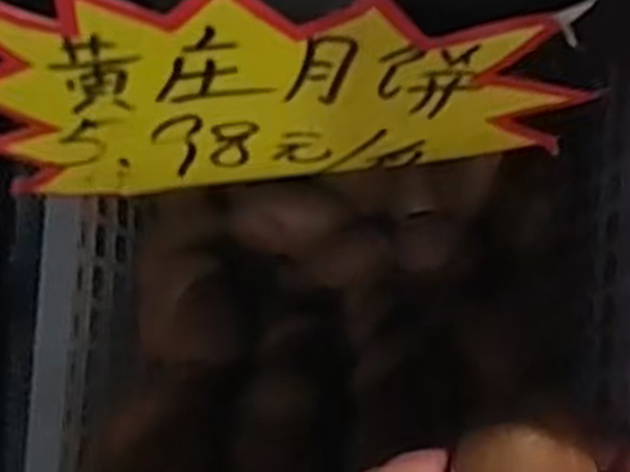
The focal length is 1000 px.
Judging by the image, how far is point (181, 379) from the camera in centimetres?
51.9

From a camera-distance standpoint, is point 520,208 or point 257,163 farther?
point 520,208

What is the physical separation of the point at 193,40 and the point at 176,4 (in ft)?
0.037

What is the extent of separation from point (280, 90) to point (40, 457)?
0.329 m

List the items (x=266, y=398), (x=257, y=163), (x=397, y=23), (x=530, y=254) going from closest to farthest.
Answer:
(x=397, y=23)
(x=257, y=163)
(x=266, y=398)
(x=530, y=254)

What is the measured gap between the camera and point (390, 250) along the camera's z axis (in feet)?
2.082

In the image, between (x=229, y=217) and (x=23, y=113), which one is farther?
(x=229, y=217)

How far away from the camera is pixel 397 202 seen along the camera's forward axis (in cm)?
65.8

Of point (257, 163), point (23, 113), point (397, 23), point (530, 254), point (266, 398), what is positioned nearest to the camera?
point (397, 23)

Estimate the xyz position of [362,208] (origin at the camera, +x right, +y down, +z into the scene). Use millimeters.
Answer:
(31, -18, 659)

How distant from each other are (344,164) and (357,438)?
0.731 feet

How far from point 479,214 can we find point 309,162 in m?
0.369

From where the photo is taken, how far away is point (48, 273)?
51.7 centimetres

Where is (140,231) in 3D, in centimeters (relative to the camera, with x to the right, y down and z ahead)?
(-11.2, -0.3, 65.1)

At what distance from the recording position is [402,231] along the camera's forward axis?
0.637m

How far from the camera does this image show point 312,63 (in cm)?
24.0

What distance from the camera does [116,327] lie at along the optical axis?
589mm

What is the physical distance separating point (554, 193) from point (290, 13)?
0.418 meters

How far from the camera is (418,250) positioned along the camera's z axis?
63.4 centimetres

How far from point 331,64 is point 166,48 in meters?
0.039

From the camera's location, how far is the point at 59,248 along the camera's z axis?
1.706 ft

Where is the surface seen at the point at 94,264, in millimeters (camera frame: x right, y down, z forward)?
(-120, 16, 551)
